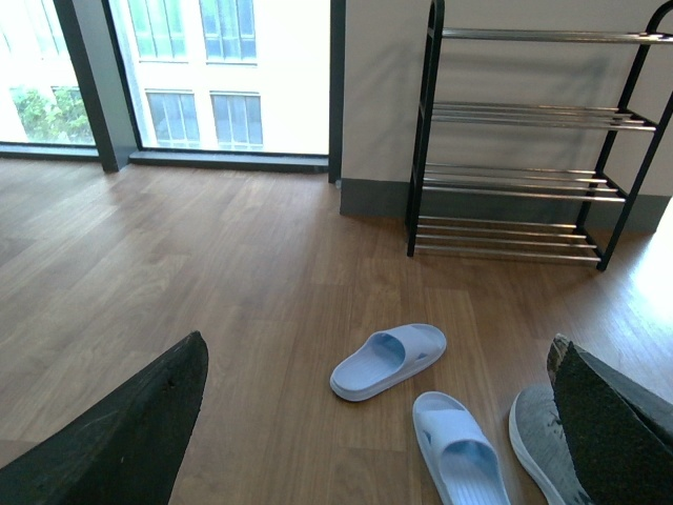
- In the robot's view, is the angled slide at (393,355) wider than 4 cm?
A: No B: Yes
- B
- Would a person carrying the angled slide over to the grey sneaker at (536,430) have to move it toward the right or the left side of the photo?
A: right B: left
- A
